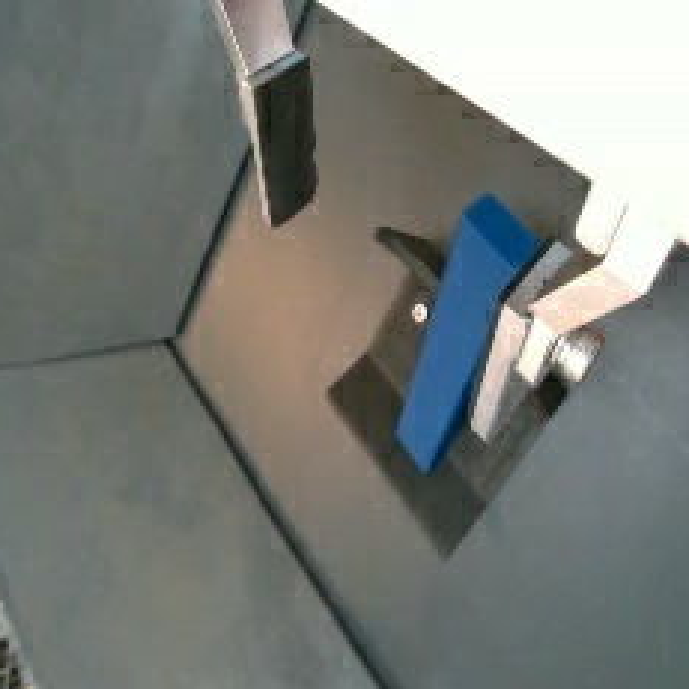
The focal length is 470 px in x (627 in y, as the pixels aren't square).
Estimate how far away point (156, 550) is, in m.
0.401
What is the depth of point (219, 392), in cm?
44.5
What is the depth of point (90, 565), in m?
0.396
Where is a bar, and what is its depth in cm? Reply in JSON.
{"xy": [463, 332], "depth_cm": 23.0}
